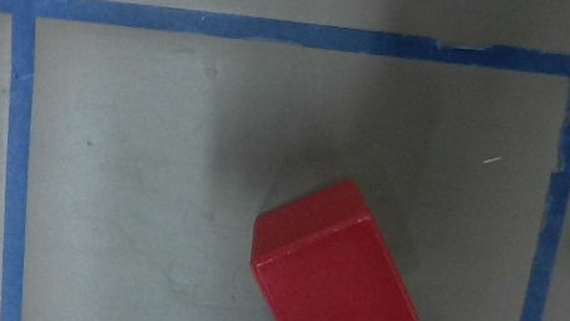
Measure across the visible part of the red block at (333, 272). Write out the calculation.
Real size ~ 4.7 cm
Endpoints: (267, 301), (387, 250)
Size in pixels = sqrt((387 - 267)**2 + (301 - 250)**2) = 130 px
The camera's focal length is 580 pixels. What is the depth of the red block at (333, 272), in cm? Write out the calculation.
Depth = focal length * real size / size in pixels = 580 * 4.7 / 130 = 21.0 cm
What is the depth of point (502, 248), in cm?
26.0
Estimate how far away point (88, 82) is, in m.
0.251
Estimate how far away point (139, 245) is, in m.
0.265
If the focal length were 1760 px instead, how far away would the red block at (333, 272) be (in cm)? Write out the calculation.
Depth = focal length * real size / size in pixels = 1760 * 4.7 / 130 = 63.6 cm
